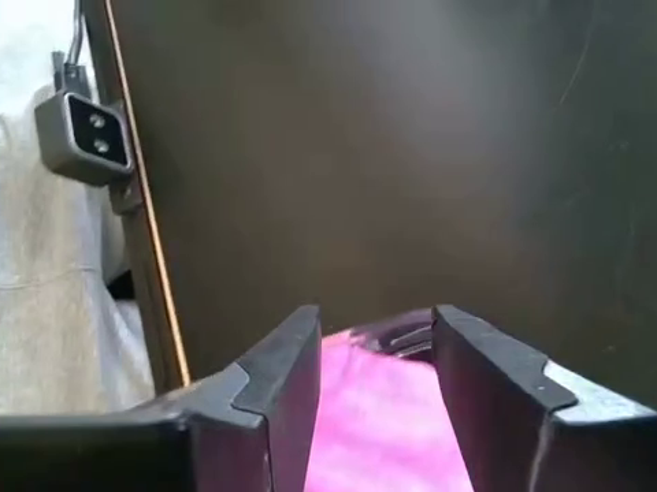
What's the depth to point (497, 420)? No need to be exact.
approx. 0.07 m

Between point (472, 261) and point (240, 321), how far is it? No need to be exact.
approx. 0.14 m

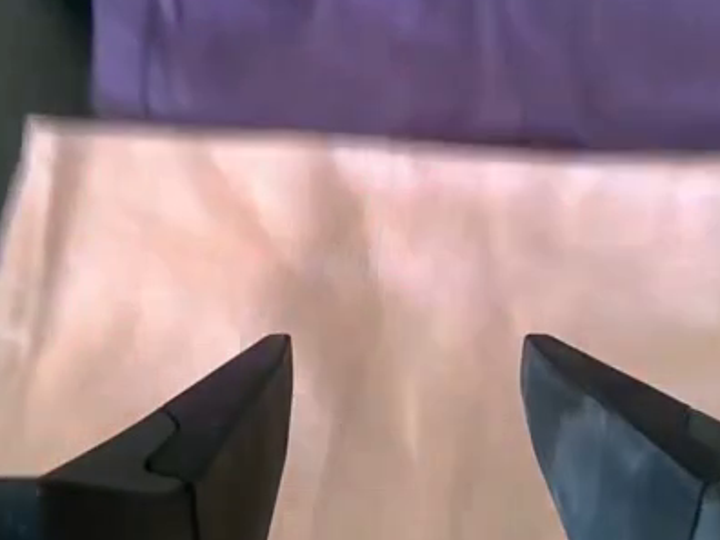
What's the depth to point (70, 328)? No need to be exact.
approx. 0.16 m

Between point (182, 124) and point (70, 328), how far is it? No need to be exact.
approx. 0.07 m

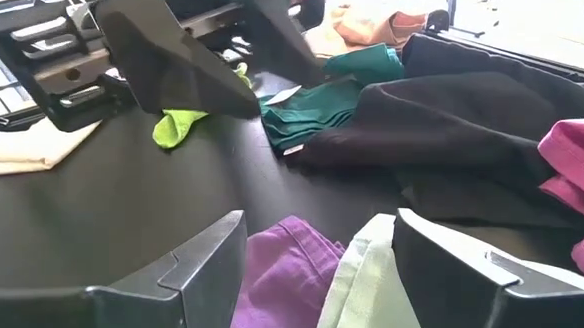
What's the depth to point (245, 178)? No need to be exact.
approx. 0.34 m

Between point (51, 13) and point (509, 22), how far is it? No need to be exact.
approx. 3.65 m

